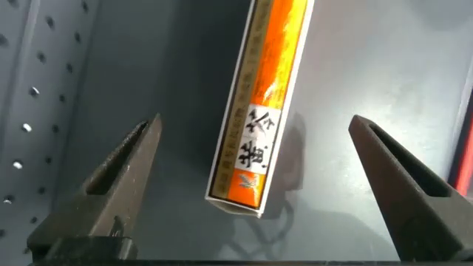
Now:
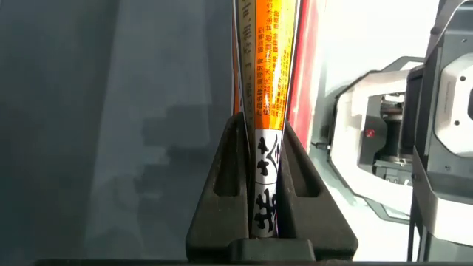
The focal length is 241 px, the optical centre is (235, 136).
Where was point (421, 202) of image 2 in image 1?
out of view
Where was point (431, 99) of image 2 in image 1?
out of view
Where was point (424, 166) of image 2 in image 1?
out of view
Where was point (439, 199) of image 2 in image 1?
out of view
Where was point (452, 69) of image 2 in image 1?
out of view
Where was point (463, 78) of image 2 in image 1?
out of view
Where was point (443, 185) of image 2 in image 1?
out of view
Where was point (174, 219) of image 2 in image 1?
out of view
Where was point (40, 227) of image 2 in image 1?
out of view
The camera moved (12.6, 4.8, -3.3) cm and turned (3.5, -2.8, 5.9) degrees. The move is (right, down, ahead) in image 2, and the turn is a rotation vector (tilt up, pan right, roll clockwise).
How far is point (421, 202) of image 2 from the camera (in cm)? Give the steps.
Match in image 1: out of view, so can't triangulate
Depth ≈ 33.2 cm
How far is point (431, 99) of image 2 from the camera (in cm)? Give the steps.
Match in image 1: out of view, so can't triangulate
Depth ≈ 34.2 cm
